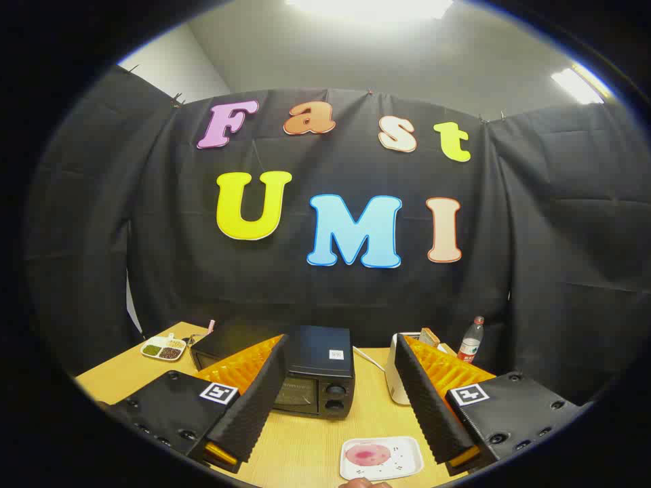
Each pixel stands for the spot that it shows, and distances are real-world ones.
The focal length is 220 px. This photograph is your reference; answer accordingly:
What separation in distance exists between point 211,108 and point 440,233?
139.5 cm

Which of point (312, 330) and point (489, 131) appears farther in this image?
point (489, 131)

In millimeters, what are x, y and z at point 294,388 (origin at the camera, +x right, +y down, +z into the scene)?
(-65, 296, 319)

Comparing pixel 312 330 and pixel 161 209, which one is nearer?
pixel 312 330

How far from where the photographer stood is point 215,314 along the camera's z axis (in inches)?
31.55

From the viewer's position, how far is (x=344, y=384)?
313mm

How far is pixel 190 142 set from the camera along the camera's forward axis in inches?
33.98

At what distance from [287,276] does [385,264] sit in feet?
1.24

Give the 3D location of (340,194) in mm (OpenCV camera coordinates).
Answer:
(57, -220, 848)

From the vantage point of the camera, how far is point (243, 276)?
2.711 feet

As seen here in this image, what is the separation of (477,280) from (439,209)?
15.44 inches

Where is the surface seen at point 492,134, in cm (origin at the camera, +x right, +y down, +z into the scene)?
(88.7, -71.8, 81.4)

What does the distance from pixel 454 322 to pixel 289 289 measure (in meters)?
0.72

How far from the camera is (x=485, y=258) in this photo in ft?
2.56

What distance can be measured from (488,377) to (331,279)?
0.77 metres

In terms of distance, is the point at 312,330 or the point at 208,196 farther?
the point at 208,196

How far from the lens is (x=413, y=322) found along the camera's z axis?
805mm

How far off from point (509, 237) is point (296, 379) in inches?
40.41

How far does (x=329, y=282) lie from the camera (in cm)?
82.6

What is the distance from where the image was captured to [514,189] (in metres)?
0.73

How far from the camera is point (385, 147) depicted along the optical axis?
0.86 metres
